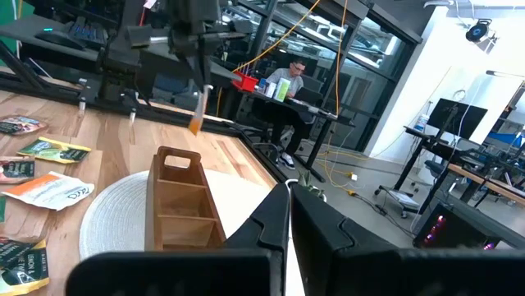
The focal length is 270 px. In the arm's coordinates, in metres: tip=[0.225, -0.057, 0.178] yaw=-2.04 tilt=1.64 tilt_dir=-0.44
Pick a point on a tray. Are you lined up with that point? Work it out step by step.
Tray: at (182, 207)
Going straight down, the gripper lands: below the picture
Offset right in the picture ≈ -0.080 m
Offset up in the picture ≈ 0.246 m
Picture right, in the arm's axes = (cos(yaw), sin(yaw)) = (cos(-2.04), sin(-2.04)) = (-0.452, -0.892)
Picture up, in the arm's axes = (-sin(yaw), cos(yaw)) = (0.892, -0.452)
Move = offset right · picture right + offset up · picture up = -0.080 · (-0.452, -0.892) + 0.246 · (0.892, -0.452) = (0.256, -0.040) m
New position = tip + move = (0.225, -0.057) + (0.256, -0.040) = (0.481, -0.097) m
Length of the move = √(0.256² + (-0.040)²) = 0.259 m
Lined up (within 0.02 m)? 0.259 ≥ 0.02, so no
